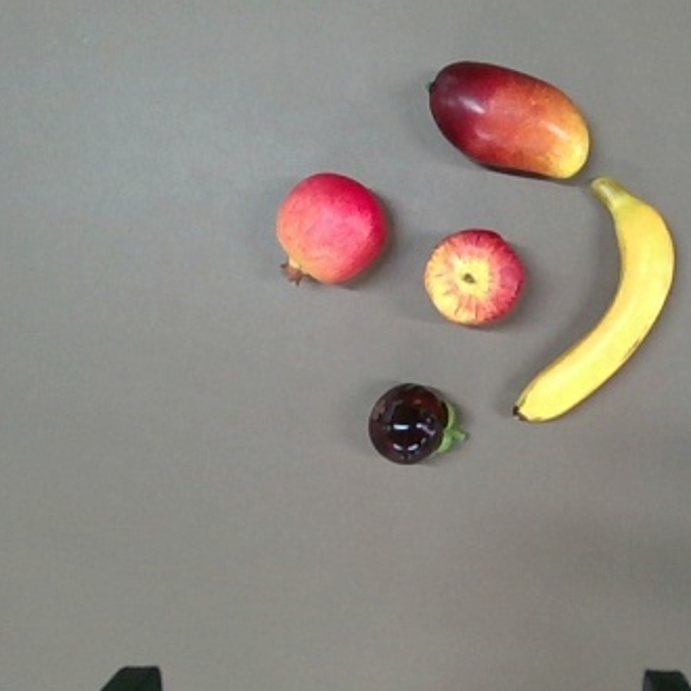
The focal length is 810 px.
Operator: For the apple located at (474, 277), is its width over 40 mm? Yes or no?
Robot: Yes.
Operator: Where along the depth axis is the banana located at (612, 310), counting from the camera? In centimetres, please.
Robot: 60.0 cm.
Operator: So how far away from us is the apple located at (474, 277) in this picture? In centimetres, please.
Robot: 57.4 cm.
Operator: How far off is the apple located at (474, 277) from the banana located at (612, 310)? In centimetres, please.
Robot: 10.8 cm.
